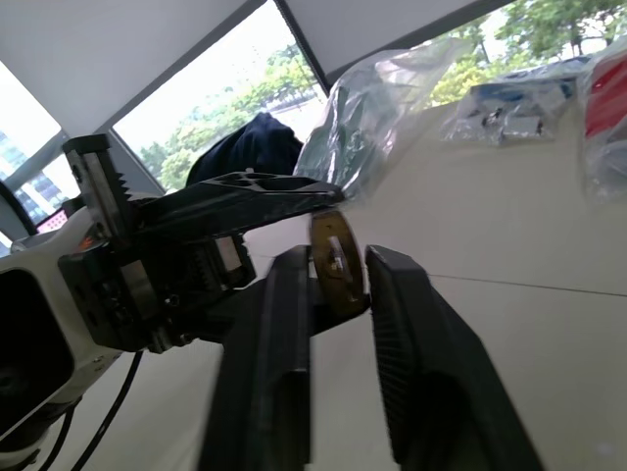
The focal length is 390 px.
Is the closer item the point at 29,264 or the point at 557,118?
the point at 29,264

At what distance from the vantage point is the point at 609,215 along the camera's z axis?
0.915ft

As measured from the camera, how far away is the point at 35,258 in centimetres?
12.7

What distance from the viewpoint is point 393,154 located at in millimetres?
570

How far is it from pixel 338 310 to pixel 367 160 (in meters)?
0.491

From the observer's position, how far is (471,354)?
0.211 ft

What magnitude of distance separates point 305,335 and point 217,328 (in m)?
0.082

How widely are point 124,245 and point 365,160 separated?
1.553 feet

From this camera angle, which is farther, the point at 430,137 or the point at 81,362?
the point at 430,137

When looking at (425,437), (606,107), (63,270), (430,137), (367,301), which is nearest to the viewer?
(425,437)

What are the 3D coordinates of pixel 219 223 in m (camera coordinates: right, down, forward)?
(-0.029, -0.004, 0.126)

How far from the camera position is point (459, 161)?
45.9 cm

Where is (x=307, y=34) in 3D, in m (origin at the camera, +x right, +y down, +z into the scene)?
(-0.002, -0.452, 0.864)

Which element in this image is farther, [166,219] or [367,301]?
[166,219]

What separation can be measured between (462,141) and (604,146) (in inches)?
7.60

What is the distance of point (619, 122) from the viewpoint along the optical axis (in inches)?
11.99

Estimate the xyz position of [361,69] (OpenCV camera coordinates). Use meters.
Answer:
(0.087, -0.269, 0.621)

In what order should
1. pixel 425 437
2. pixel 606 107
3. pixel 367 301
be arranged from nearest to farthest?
pixel 425 437 < pixel 367 301 < pixel 606 107

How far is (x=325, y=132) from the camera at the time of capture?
1.934ft

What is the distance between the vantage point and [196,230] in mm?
130

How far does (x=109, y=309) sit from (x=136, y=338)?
0.045ft

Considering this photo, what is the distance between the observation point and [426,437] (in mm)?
65
